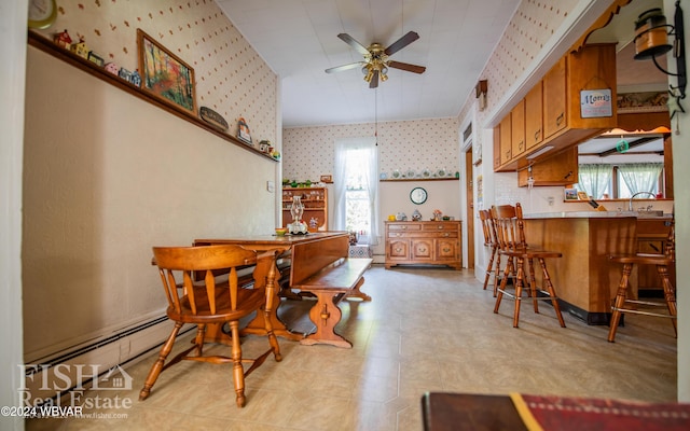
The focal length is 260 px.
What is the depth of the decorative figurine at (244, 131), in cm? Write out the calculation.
Edge pixels: (241, 116), (247, 144)
True span ≈ 32.3 cm
Span in pixels = √((247 − 241)² + (144 − 116)²) = 29 px
Distance = focal length × true span ÷ span in pixels = 260 × 32.3 ÷ 29 = 289.6 cm
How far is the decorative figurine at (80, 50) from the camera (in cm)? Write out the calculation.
Edge pixels: (82, 39), (82, 57)
True span ≈ 10.1 cm
Span in pixels = 57 − 39 = 18 px
Distance = focal length × true span ÷ span in pixels = 260 × 10.1 ÷ 18 = 145.9 cm
